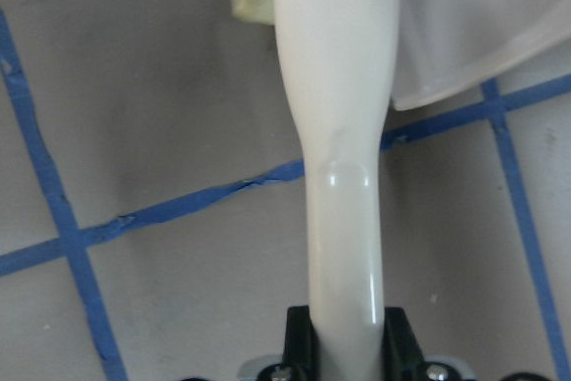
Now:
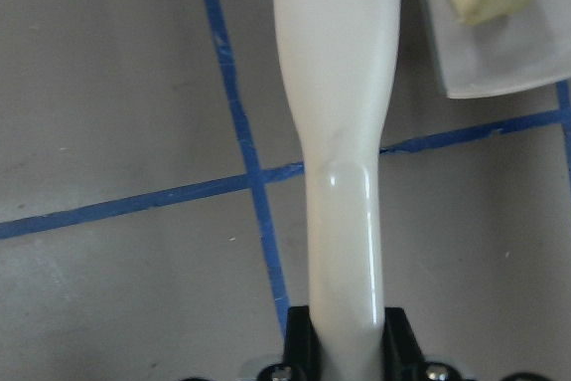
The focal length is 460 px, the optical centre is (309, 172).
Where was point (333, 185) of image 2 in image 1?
moved
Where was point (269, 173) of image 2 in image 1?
[91, 233]
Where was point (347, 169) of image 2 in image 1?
moved
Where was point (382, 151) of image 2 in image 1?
[245, 185]
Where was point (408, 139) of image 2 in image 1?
[279, 165]
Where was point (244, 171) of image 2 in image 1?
[56, 234]
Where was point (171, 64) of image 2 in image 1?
out of view
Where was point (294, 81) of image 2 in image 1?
moved
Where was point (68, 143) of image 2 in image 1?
out of view
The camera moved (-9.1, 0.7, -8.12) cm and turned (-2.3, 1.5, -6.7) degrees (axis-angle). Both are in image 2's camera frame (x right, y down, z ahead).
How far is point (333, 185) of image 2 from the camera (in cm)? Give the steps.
In image 1: it moved, so can't triangulate
Depth ≈ 14.1 cm
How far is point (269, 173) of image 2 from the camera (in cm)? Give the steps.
In image 1: (91, 233)
Lens distortion: small
With the camera's turn undone = (91, 233) rotated by (2.3, -1.5, 6.7) degrees = (72, 188)
Parallax in x = 72 - 269 = -197 px
Pixels from centre = 72 - 309 = -237 px
Depth = (focal length × move right - pixels from centre × move ahead) / parallax = (460 × (-9.1) - (-237) × (-8.12)) / (-197) = (-4186 - 1924.44) / (-197) = -6110.44 / (-197) = 31.0 cm
